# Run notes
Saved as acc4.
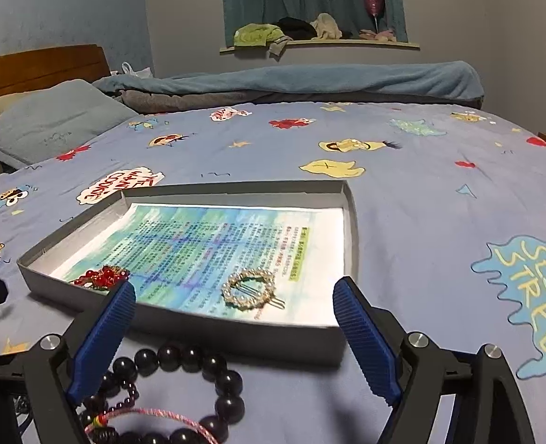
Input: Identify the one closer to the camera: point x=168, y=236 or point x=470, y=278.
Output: Point x=470, y=278
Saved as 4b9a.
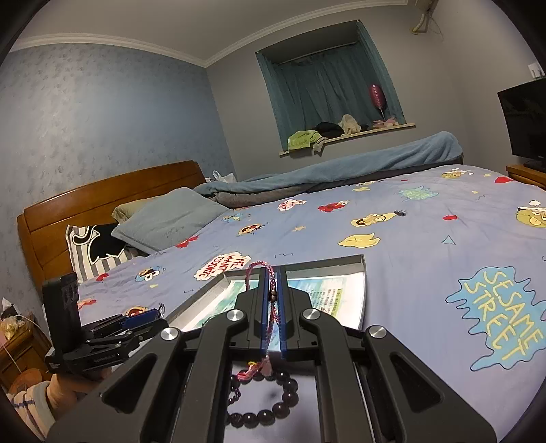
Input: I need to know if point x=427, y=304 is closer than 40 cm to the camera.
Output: Yes
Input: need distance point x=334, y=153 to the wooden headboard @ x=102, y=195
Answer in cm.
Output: Approx. 222.8 cm
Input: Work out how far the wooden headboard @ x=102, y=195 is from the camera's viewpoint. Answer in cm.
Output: Approx. 107.1 cm
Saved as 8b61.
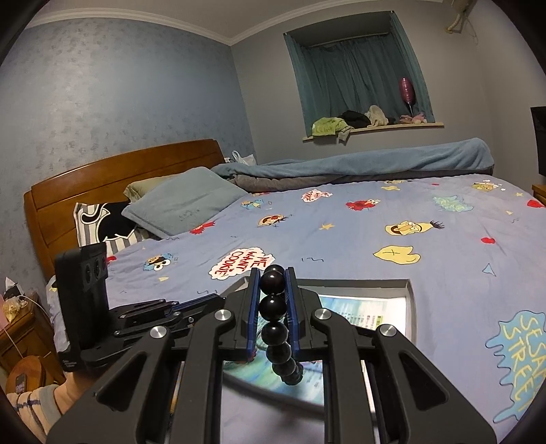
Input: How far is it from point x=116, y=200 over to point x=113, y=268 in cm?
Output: Approx. 63.0 cm
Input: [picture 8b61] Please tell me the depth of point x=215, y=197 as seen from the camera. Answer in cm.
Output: Approx. 118.3 cm
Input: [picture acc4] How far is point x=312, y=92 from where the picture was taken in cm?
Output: Approx. 106.8 cm
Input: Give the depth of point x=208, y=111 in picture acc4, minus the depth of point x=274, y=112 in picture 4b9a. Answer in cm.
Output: -120.2 cm
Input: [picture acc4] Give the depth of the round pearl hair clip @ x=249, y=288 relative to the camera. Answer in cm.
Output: Approx. 21.3 cm
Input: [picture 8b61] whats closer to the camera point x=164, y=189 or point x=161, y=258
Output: Point x=161, y=258
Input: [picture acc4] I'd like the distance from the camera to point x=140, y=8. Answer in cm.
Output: Approx. 179.5 cm
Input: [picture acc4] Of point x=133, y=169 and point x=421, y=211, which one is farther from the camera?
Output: Point x=133, y=169
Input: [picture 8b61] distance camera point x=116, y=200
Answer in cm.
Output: Approx. 104.6 cm
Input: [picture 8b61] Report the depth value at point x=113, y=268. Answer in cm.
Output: Approx. 62.7 cm
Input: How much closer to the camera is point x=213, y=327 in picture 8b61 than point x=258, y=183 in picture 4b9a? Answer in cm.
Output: 131.5 cm
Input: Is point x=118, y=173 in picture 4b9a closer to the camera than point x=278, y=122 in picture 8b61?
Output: Yes
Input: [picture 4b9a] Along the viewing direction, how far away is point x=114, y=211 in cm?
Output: Approx. 110.8 cm
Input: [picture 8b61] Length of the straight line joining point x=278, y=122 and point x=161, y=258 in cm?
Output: Approx. 216.8 cm
